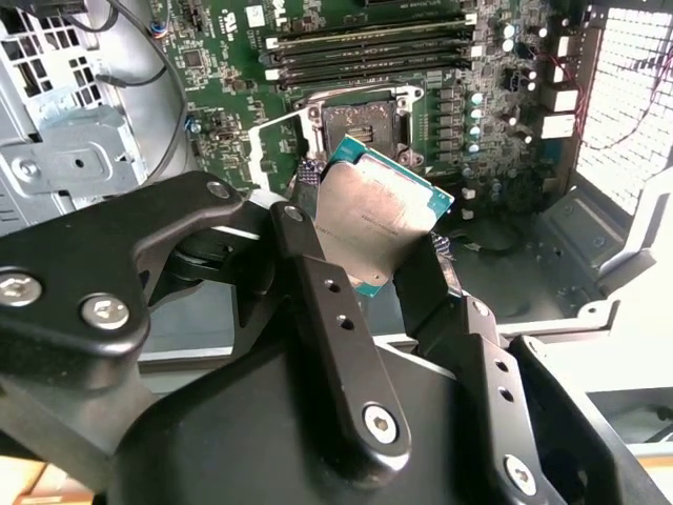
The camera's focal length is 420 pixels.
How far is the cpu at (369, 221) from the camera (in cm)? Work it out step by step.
True size ~ 3.7 cm
Opposite edges: (318, 191), (409, 245)
Apparent size = sqrt((409 - 318)**2 + (245 - 191)**2) = 106 px
Distance from the camera = focal length * true size / apparent size = 420 * 3.7 / 106 = 14.7 cm
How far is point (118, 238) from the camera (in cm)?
7.6
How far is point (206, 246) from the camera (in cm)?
10.3
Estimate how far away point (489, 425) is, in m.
0.07
